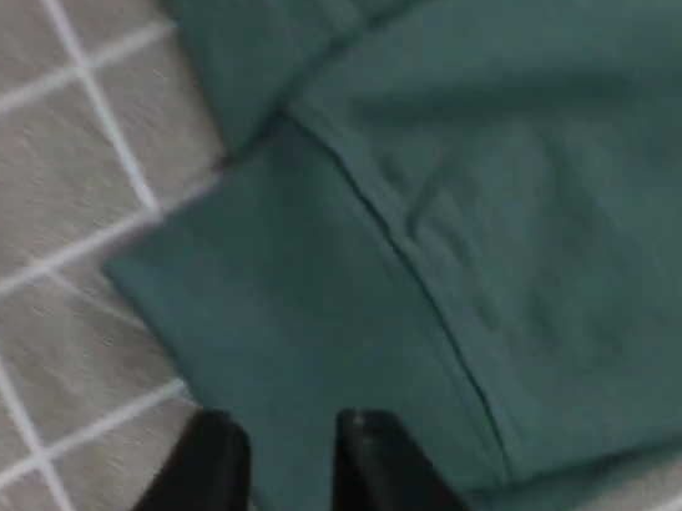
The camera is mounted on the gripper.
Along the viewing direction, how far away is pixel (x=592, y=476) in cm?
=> approx. 26.4 cm
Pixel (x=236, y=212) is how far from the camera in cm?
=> approx. 25.8 cm
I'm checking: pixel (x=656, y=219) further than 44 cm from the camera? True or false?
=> false
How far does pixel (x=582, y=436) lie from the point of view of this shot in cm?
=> approx. 26.2 cm
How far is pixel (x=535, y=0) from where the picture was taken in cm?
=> approx. 26.8 cm
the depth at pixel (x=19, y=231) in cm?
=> approx. 25.7 cm
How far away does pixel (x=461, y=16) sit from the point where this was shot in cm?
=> approx. 26.6 cm
